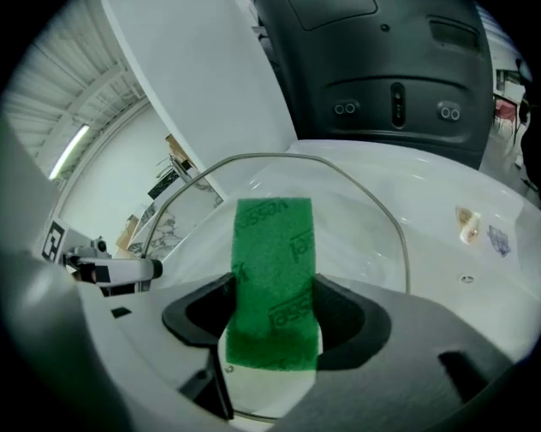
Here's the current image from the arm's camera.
**Check the photo: how much farther is the surface at (167, 179) than the surface at (203, 274)? Give it in cm.**
Approximately 85.3 centimetres

**Check the photo: how much farther is the surface at (240, 151) than the surface at (249, 279)? Give it in cm.**
Approximately 15.2 centimetres

**Check the photo: how much farther is the surface at (256, 183) than the surface at (246, 295)? Give it in cm.**
Approximately 14.6 centimetres

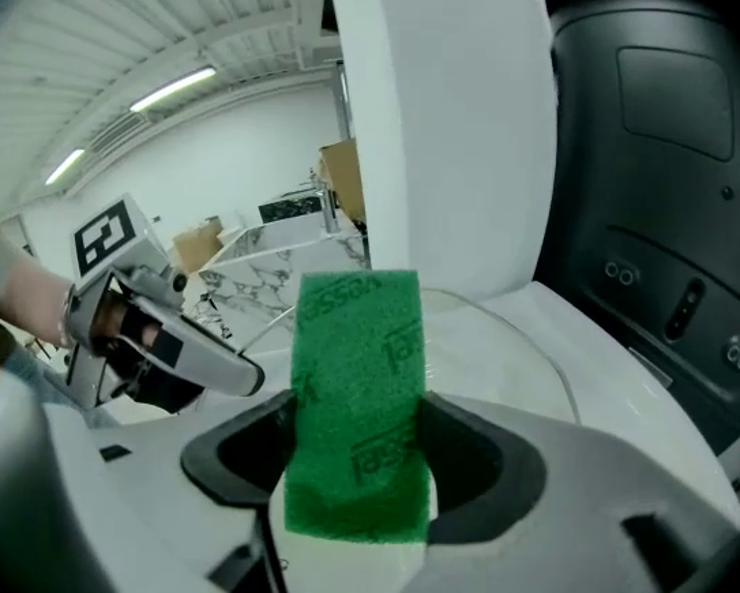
**Check the photo: how much farther is the surface at (262, 195) than the surface at (337, 483)? Give it in cm.**
Approximately 293.0 centimetres

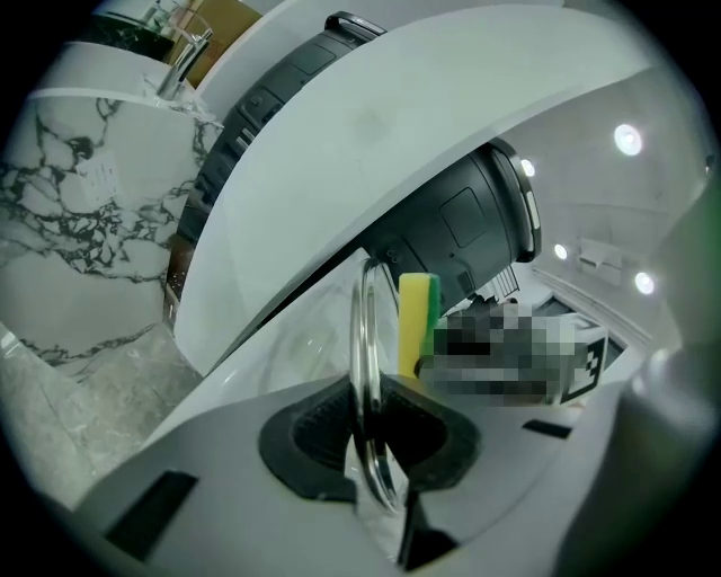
**Check the photo: how much farther is the surface at (496, 223) than the surface at (273, 149)? Give it in cm.**
Approximately 25.1 centimetres

